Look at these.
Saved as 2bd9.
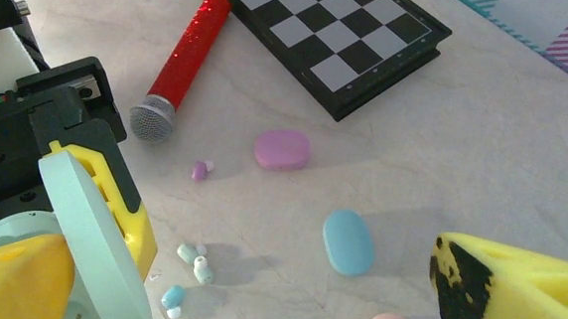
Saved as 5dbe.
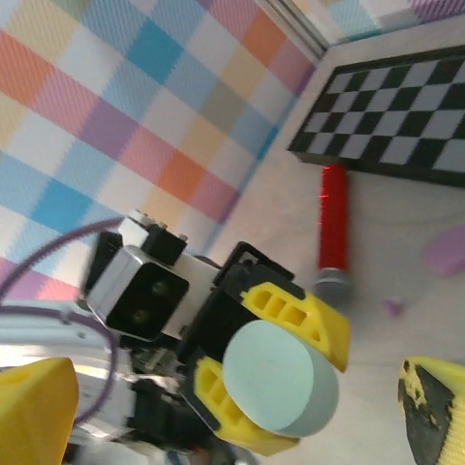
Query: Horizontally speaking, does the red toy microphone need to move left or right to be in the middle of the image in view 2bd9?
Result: Right.
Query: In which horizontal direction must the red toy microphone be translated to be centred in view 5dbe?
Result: Left.
